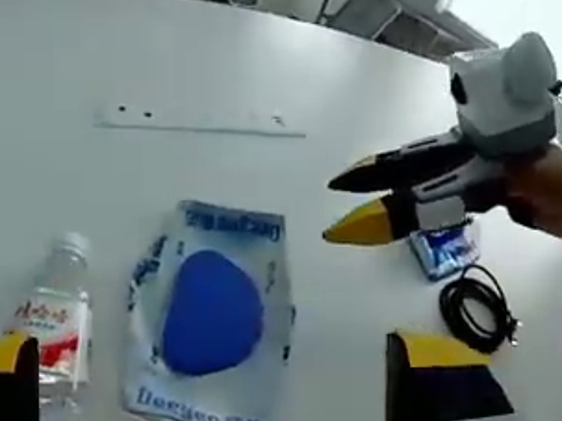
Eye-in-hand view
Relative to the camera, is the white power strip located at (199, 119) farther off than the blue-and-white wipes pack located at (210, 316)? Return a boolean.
true

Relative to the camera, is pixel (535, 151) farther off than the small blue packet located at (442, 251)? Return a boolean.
false

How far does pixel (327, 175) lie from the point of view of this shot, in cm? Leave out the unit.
51.2

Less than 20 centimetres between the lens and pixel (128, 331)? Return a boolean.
false

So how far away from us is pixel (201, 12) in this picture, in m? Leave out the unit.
0.847

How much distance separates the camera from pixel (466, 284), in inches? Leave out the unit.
17.5

